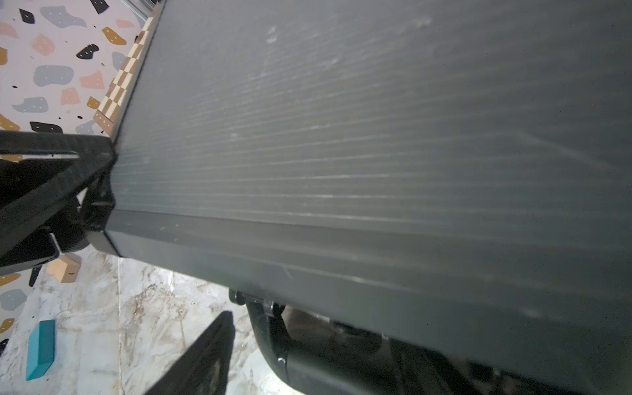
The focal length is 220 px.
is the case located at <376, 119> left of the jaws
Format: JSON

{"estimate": false}

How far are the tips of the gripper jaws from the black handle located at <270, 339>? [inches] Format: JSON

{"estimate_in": 2.1}

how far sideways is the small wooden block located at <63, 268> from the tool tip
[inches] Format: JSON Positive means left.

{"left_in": 14.4}

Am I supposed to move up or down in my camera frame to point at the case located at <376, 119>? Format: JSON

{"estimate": "up"}

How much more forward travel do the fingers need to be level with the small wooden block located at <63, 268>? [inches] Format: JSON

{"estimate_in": 7.1}

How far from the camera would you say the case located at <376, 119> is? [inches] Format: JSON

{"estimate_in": 2.3}

